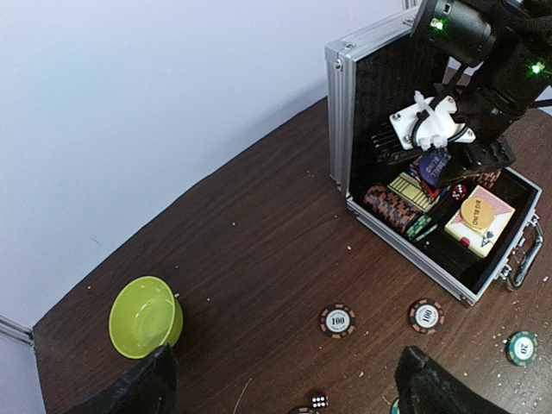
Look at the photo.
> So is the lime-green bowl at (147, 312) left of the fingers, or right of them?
left
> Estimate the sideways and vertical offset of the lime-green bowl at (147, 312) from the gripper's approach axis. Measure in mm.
199 to the left, 192 down
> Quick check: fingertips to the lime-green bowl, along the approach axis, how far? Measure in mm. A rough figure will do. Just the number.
215
